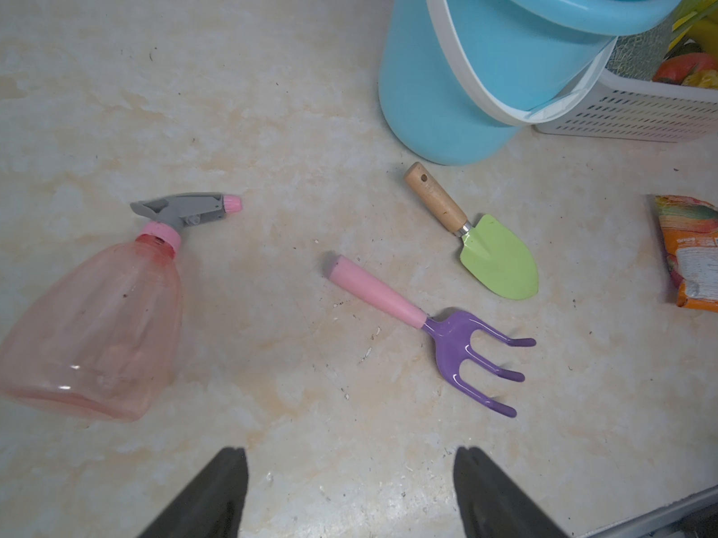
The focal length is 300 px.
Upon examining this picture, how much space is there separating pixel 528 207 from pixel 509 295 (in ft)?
0.384

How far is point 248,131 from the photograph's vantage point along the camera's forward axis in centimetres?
31.6

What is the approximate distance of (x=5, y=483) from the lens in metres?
0.186

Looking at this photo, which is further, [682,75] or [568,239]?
[682,75]

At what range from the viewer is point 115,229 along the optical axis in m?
0.253

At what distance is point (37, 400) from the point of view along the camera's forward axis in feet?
0.495

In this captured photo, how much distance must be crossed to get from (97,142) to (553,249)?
492 mm

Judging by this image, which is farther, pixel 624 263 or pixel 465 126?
pixel 624 263

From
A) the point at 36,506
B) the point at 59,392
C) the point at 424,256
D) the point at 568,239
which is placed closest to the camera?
the point at 59,392

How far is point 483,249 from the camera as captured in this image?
13.31 inches

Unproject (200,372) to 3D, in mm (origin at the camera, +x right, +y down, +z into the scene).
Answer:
(-131, 81, 237)

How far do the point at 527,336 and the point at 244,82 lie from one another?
0.397m

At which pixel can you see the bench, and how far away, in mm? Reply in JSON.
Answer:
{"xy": [273, 116], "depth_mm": 328}

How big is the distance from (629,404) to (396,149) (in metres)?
0.363

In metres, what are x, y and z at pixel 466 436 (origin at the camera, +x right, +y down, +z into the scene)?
(0.099, 0.145, 0.278)

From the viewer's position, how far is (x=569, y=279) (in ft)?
1.198

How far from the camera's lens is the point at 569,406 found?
315mm

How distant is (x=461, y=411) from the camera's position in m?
0.284
